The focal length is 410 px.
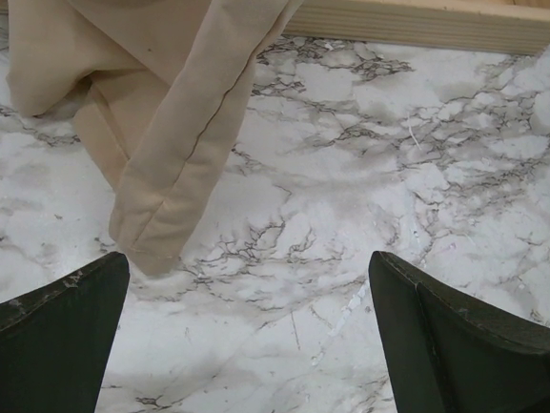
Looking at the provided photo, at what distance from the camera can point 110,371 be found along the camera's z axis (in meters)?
0.288

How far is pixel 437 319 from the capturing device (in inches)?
3.64

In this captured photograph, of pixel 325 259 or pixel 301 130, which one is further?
pixel 301 130

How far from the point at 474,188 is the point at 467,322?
35.3cm

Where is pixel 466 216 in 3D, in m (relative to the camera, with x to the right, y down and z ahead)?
(0.180, 0.009, 0.389)

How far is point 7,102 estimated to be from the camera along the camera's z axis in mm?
322

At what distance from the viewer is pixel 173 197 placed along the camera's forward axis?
0.799 feet

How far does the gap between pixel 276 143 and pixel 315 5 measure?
0.127 metres

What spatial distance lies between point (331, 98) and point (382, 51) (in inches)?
3.30

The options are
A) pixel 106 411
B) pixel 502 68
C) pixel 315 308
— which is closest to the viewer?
pixel 106 411

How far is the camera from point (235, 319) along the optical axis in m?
0.317

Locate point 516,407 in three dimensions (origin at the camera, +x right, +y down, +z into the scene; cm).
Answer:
(3.8, 3.2, 6.4)

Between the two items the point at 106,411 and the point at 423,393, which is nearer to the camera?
the point at 423,393

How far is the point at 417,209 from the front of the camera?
1.241ft

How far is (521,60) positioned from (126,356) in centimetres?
49.6

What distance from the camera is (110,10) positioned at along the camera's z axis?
24.5 centimetres

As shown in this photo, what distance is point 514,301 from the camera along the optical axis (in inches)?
14.77

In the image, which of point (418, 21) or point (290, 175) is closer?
point (290, 175)

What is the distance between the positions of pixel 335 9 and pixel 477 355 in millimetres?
359

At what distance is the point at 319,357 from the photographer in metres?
0.323

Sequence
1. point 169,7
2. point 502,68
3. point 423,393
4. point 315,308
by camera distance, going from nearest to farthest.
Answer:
point 423,393 → point 169,7 → point 315,308 → point 502,68

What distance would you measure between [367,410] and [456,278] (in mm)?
140

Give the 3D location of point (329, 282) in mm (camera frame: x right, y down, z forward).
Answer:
(45, 63, 341)
